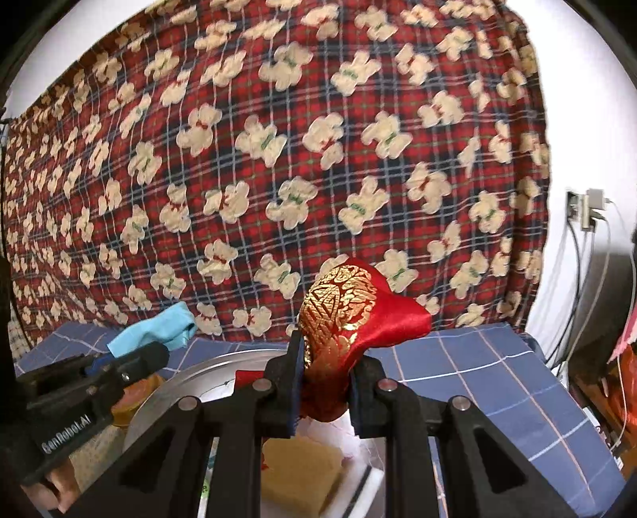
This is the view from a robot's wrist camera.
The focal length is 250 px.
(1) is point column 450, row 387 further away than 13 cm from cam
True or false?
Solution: true
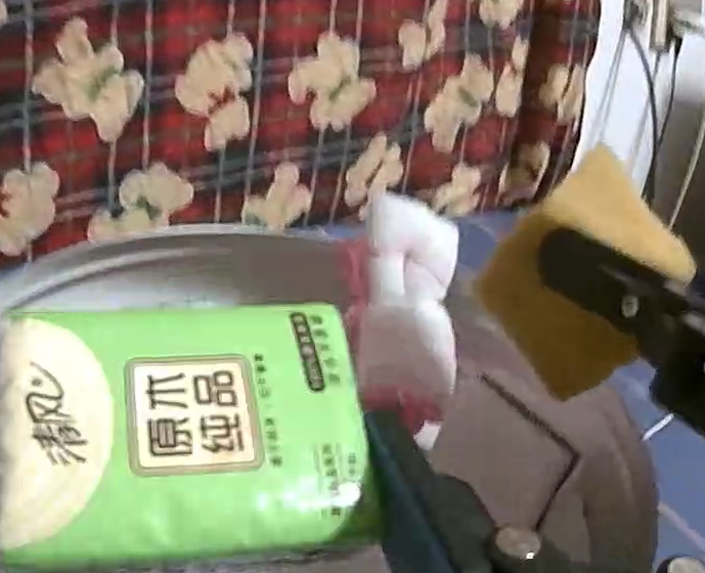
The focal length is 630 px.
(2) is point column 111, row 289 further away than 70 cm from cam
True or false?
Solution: false
